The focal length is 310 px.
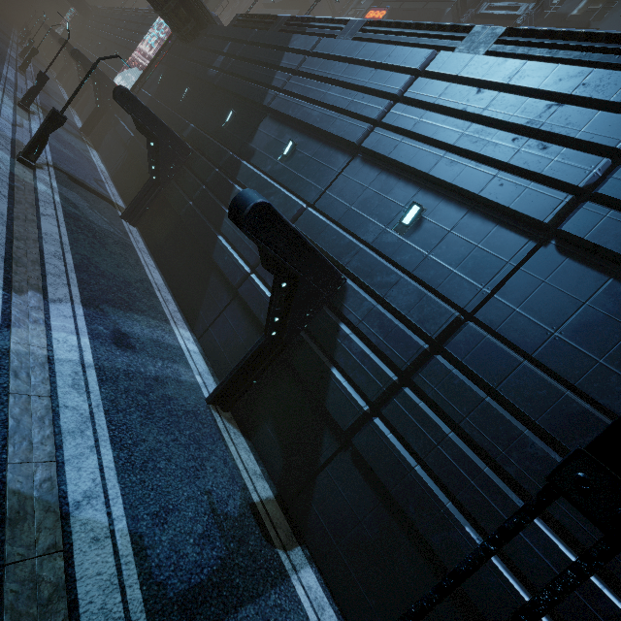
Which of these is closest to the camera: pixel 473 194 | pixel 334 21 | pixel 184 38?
pixel 473 194

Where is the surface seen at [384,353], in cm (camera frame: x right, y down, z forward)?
(168, 98, 703)

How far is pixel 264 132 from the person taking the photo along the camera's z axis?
13047 millimetres

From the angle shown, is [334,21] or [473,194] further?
[334,21]

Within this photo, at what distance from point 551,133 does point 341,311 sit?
6064 millimetres

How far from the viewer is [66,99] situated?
35.3 metres

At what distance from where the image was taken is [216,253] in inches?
455

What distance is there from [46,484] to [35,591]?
4.10 feet

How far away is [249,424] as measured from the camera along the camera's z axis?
8.52 m

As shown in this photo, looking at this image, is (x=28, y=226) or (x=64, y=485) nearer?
(x=64, y=485)

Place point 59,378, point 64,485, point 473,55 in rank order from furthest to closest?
1. point 473,55
2. point 59,378
3. point 64,485

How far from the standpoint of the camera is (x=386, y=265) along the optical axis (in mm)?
7750

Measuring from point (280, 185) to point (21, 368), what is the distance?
9.31m

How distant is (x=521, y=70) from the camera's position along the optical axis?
764cm

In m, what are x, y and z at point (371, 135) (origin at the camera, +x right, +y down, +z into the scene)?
(1.86, -5.37, 9.52)

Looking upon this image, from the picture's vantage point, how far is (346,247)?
8562mm

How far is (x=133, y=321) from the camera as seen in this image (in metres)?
8.94

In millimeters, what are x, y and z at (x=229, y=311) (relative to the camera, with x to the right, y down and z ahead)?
(-2726, 49, 10445)

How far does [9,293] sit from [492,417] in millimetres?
9906

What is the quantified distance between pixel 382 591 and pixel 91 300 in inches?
371

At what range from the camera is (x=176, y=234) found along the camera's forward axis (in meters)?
14.0

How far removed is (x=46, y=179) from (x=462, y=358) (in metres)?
16.5

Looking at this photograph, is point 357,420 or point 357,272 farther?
point 357,272
